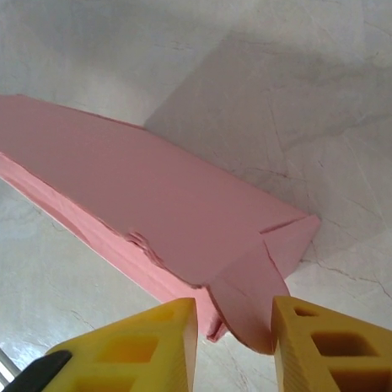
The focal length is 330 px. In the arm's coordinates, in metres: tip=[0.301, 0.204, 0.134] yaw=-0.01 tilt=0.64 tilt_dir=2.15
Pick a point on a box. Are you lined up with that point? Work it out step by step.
Box: at (132, 182)
Where the gripper would land, going straight down: (233, 315)
Offset right in the picture ≈ -0.043 m
Offset up in the picture ≈ 0.041 m
Picture right, in the arm's axes = (cos(yaw), sin(yaw)) = (cos(-0.01), sin(-0.01)) = (1.000, -0.010)
Picture up, in the arm's axes = (-sin(yaw), cos(yaw)) = (0.010, 1.000)
Move = offset right × picture right + offset up × picture up = -0.043 × (1.000, -0.010) + 0.041 × (0.010, 1.000) = (-0.043, 0.041) m
Goal = tip + move = (0.301, 0.204) + (-0.043, 0.041) = (0.258, 0.245) m
Length of the move = √((-0.043)² + 0.041²) = 0.059 m
Lined up (within 0.02 m)? 0.059 ≥ 0.02, so no
